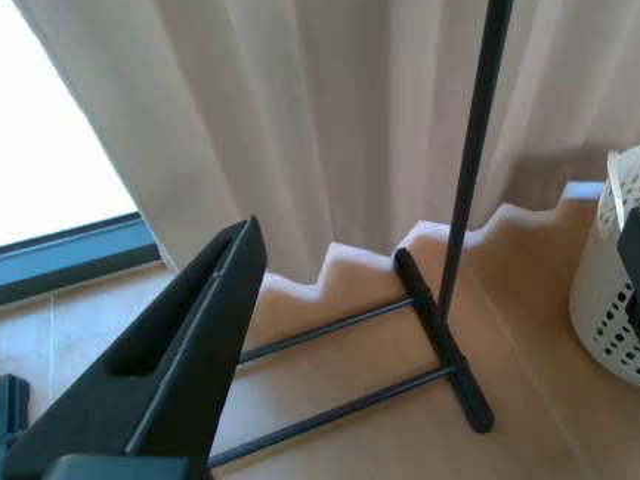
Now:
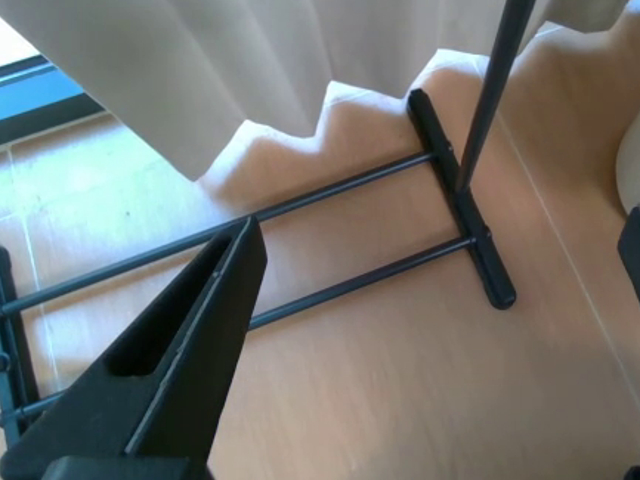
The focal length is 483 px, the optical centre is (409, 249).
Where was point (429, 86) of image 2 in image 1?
[411, 247]
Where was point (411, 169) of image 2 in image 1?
[397, 310]
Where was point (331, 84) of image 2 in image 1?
[332, 245]
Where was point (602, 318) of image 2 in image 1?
[573, 438]
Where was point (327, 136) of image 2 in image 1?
[326, 287]
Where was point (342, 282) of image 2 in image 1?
[336, 409]
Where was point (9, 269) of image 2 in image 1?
[27, 400]
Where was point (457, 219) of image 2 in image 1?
[437, 351]
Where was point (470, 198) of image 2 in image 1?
[448, 331]
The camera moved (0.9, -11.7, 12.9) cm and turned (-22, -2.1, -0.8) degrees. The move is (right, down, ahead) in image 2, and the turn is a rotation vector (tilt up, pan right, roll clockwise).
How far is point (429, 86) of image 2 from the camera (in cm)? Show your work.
In image 1: (411, 247)
Lens distortion: small
Without the rotation = (411, 247) rotated by (22, 2.1, 0.8) degrees = (431, 52)
Parallax in y = 52 − 86 = -34 px
Pixels from centre = 52 − 249 = -197 px
Depth = (focal length × move down − pixels from centre × move ahead) / parallax = (483 × (-11.7) − (-197) × 12.9) / (-34) = (-5651.1 − (-2541.3)) / (-34) = -3109.8 / (-34) = 91.5 cm
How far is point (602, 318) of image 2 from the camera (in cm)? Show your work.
In image 1: (573, 438)
Lens distortion: small
Without the rotation = (573, 438) rotated by (22, 2.1, 0.8) degrees = (580, 247)
Parallax in y = 247 − 318 = -71 px
Pixels from centre = 247 − 249 = -2 px
Depth = (focal length × move down − pixels from centre × move ahead) / parallax = (483 × (-11.7) − (-2) × 12.9) / (-71) = (-5651.1 − (-25.8)) / (-71) = -5625.3 / (-71) = 79.2 cm
